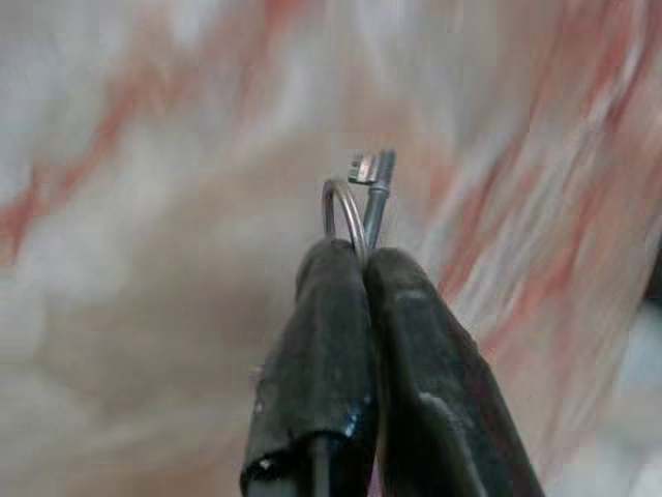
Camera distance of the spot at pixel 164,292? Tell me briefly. Its depth is about 159 mm.
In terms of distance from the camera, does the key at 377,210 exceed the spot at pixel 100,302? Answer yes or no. no
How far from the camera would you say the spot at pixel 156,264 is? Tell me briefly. 154 mm from the camera.
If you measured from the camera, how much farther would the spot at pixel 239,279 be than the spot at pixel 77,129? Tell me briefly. The gap is 48 mm.
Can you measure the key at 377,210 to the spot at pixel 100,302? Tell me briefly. They're about 103 mm apart.
